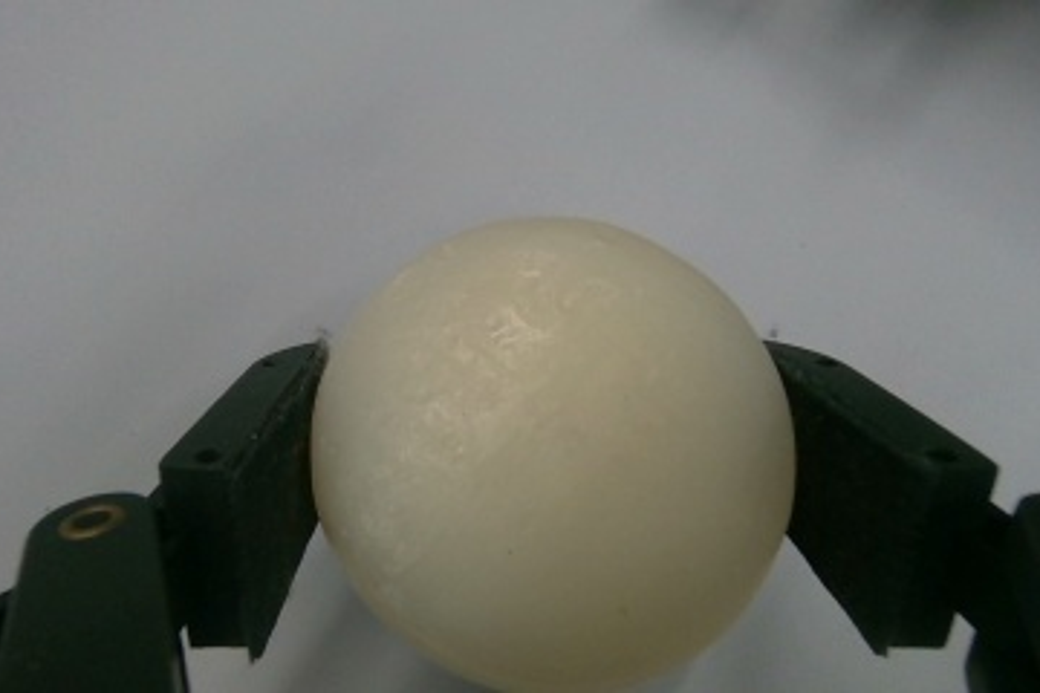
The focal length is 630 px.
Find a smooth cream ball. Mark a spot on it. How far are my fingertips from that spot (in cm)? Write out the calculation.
Where the fingertips would meet: pixel (527, 388), depth ≈ 11.4 cm
Smooth cream ball: pixel (553, 425), depth ≈ 7.1 cm
Forward = object depth - fingertip depth = 7.1 - 11.4 = -4.3 cm
Right of the fingertips ≈ -0.1 cm
Down from the fingertips ≈ 0.2 cm
Distance = √(forward² + right² + down²) = √((-4.3)² + (-0.1)² + 0.2²) = 4.3 cm
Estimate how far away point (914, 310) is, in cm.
14.7
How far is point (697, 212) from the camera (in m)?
0.16
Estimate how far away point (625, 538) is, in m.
0.07
